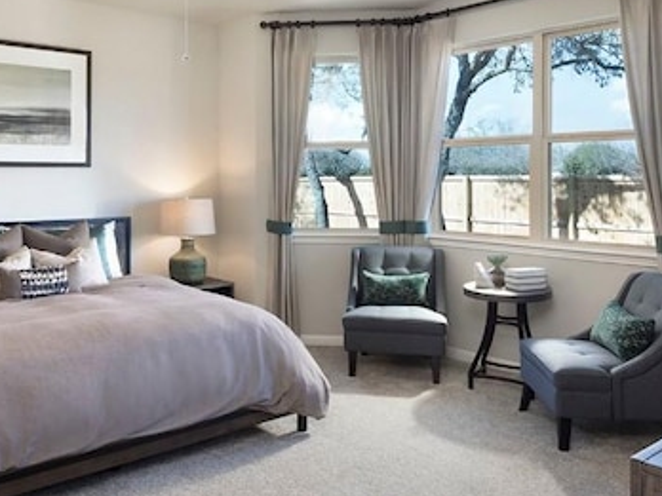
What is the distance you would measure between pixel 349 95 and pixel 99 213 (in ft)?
7.63

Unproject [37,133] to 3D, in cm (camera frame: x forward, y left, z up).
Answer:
(471, 223, 87)

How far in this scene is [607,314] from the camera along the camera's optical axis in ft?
13.6

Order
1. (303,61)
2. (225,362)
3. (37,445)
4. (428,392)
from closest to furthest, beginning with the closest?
1. (37,445)
2. (225,362)
3. (428,392)
4. (303,61)

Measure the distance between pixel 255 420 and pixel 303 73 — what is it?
306 cm

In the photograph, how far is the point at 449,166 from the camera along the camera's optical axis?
18.1ft

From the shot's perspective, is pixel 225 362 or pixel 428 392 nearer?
pixel 225 362

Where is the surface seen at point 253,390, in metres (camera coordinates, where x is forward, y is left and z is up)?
(3.40, 0.41, -0.73)

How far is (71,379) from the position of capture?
271cm

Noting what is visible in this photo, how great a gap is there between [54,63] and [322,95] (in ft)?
7.34

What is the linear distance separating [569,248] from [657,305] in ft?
3.14

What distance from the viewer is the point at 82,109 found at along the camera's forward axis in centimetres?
494

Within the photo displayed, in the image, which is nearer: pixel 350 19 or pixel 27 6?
pixel 27 6

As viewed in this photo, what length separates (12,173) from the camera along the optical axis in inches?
182

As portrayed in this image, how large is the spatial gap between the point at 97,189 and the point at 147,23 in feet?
4.87

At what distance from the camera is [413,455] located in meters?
3.54

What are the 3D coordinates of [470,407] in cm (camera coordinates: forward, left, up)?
(434, -84, -99)

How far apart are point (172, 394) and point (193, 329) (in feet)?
1.09

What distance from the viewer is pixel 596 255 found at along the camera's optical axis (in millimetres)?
4686

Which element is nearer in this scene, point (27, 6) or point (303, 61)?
point (27, 6)

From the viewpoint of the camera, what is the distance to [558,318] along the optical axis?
4881 millimetres

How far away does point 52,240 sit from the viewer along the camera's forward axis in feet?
14.0

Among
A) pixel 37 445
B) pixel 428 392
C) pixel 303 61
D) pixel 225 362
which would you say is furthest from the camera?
pixel 303 61
